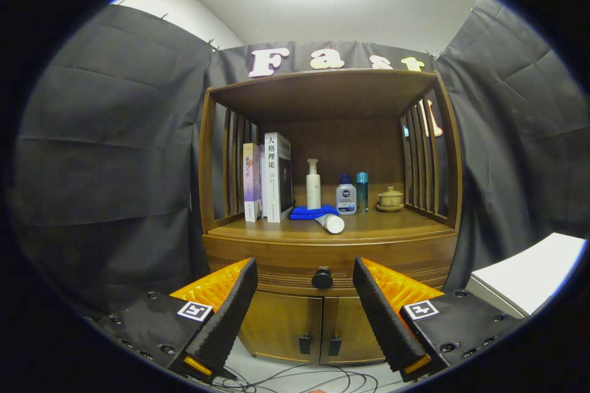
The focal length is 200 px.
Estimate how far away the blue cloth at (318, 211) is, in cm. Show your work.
Real size ≈ 13.0 cm
Edges: (290, 214), (337, 210)
Size in the image = √((337 − 290)² + (214 − 210)²) = 47 px
Distance = focal length × real size ÷ size in the image = 200 × 13.0 ÷ 47 = 55.3 cm
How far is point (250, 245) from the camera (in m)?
0.362
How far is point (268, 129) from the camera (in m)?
0.737
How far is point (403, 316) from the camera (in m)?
0.063
